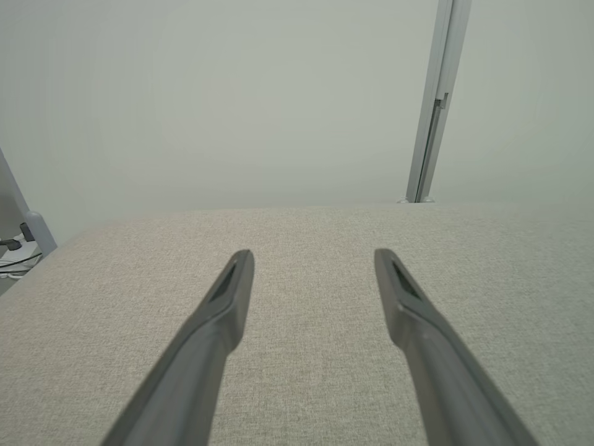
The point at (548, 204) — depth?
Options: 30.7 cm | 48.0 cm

48.0 cm

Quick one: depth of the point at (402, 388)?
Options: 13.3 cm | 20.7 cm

20.7 cm

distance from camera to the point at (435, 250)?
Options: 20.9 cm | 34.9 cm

34.9 cm

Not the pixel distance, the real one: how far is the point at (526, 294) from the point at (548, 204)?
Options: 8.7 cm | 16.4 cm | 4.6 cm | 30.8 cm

30.8 cm

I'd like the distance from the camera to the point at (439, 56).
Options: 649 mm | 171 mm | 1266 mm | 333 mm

649 mm

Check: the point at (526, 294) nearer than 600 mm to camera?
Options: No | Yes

Yes

